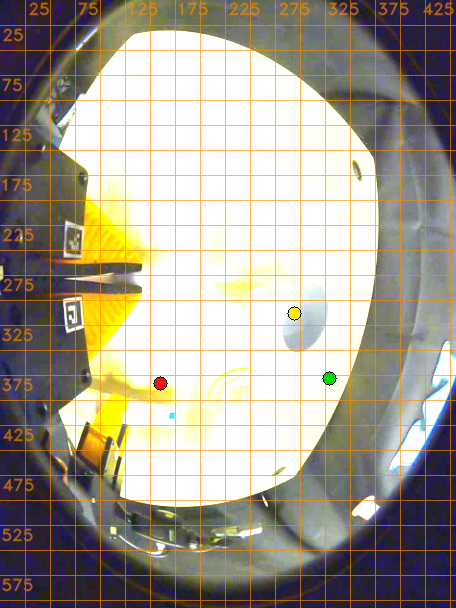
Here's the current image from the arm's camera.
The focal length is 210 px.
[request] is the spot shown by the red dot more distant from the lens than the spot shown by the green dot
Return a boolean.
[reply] False
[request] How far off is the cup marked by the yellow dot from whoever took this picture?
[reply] Around 9.6 inches.
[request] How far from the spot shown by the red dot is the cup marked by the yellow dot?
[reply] Close to 8.6 inches.
